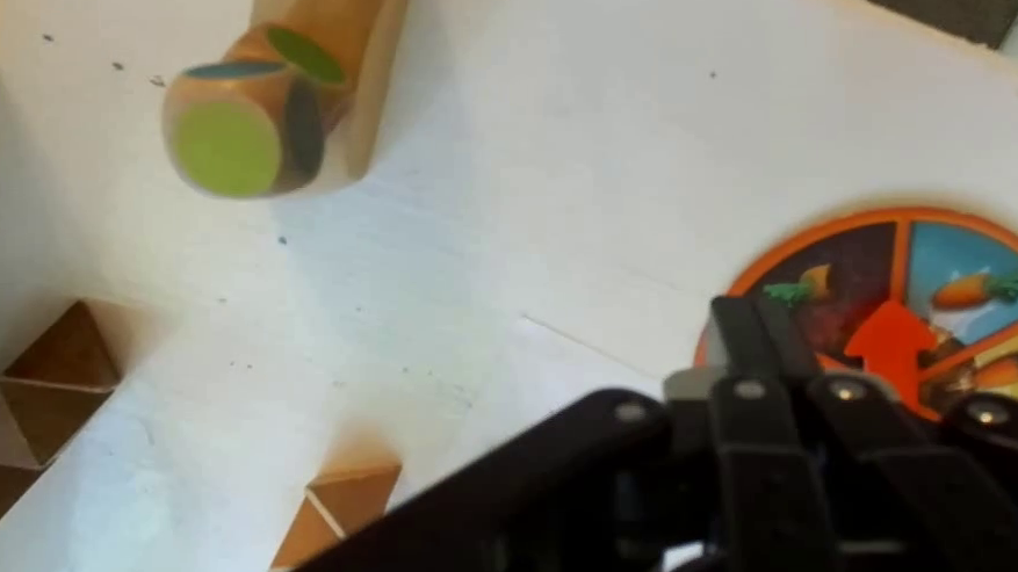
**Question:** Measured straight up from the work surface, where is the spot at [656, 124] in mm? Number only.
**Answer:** 0

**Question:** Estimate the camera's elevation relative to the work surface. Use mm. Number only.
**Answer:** 190

